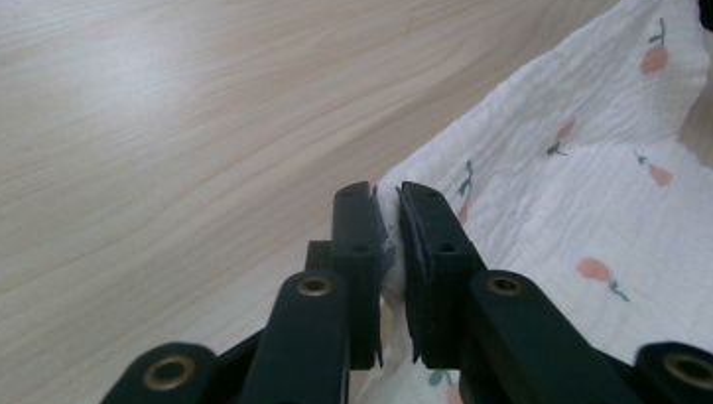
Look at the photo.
what depth is the cloth at 595,200 at
Use metres. Number only. 0.226
Between the spot at pixel 306,32 and the spot at pixel 50,164, what's closest to the camera? spot at pixel 50,164
camera to the spot at pixel 408,133 distance pls
Use metres. Number only. 0.235
The spot at pixel 428,294 and the spot at pixel 623,109: which is further from the camera? spot at pixel 623,109
Camera-to-spot at pixel 637,89 range in metres? Number only. 0.246
